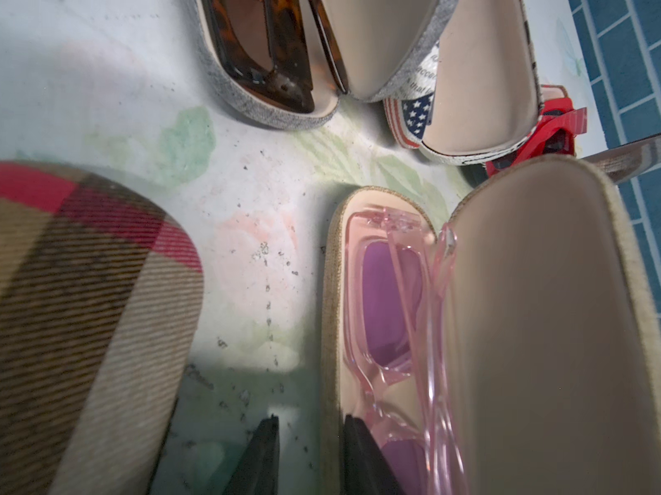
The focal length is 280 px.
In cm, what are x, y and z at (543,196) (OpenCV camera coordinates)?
(7.6, -1.7, 10.7)

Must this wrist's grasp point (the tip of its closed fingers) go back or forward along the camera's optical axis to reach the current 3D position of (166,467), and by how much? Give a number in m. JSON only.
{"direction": "back", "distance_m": 0.017}

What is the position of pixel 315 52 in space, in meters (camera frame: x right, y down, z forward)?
(-0.007, -0.071, 0.113)

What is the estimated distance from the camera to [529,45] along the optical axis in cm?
16.1

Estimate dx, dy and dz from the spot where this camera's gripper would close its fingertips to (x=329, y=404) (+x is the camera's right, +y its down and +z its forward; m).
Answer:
(0.006, -0.003, 0.005)

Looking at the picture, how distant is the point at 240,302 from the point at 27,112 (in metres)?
0.082

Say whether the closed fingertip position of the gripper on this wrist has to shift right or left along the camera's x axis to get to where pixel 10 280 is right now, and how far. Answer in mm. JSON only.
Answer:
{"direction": "left", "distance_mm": 51}

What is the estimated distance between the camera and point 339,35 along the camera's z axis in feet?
0.379

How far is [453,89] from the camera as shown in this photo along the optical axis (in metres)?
0.162

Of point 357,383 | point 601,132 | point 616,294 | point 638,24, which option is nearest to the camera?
point 616,294

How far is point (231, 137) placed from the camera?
110 mm

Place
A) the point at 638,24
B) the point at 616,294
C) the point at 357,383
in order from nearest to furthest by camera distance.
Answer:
the point at 616,294, the point at 357,383, the point at 638,24

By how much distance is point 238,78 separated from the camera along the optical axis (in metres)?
0.092

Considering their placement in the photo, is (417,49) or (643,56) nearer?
(417,49)

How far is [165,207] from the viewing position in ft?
0.299

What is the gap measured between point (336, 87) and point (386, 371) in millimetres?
111

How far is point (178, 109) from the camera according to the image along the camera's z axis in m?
0.101

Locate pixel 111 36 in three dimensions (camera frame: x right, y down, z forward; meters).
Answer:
(-0.076, -0.068, 0.094)

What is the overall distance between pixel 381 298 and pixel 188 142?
3.80 inches

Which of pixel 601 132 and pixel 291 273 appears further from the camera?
pixel 601 132

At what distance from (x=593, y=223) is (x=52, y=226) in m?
0.141

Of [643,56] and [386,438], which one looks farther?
[643,56]

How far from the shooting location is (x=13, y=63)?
0.077 metres

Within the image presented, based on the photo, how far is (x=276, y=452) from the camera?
74mm

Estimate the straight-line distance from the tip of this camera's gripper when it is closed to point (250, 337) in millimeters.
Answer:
33

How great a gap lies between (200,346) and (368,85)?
0.111 m

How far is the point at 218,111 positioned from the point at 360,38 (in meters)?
0.061
